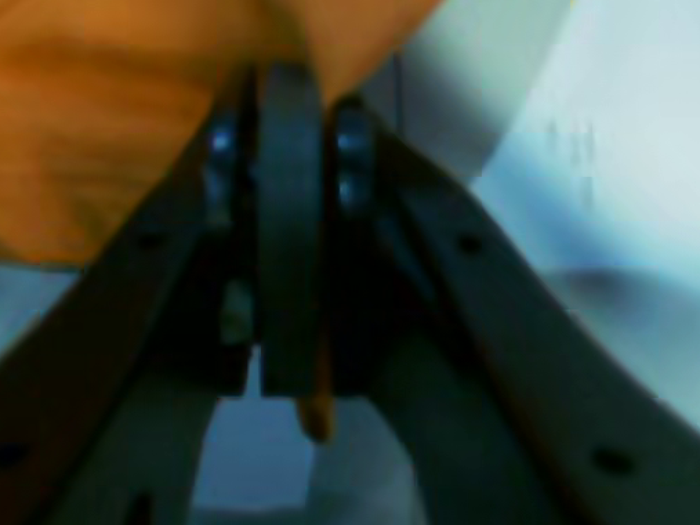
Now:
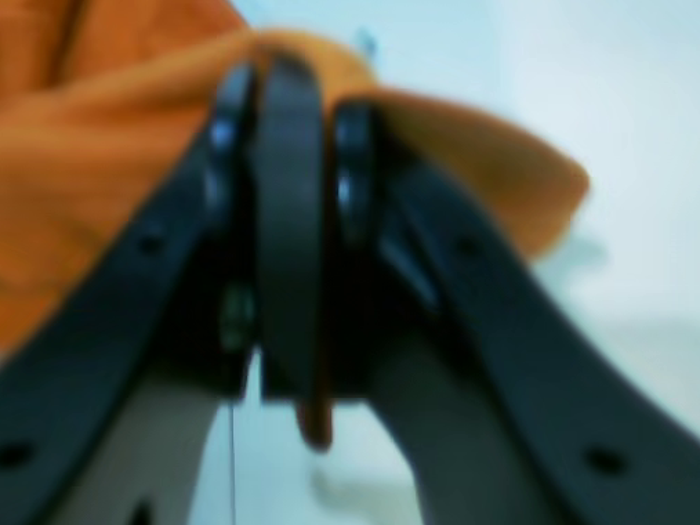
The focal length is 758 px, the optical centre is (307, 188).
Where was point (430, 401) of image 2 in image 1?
on the gripper
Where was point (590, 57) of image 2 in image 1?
out of view
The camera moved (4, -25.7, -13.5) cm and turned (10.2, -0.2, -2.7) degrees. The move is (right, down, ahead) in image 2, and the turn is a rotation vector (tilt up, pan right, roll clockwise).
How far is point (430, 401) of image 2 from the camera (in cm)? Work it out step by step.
In image 1: it moves with the camera, so can't triangulate
Depth by eye ≈ 8.2 cm
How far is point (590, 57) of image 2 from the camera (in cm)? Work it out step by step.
In image 1: out of view, so can't triangulate
Depth by eye ≈ 27.1 cm
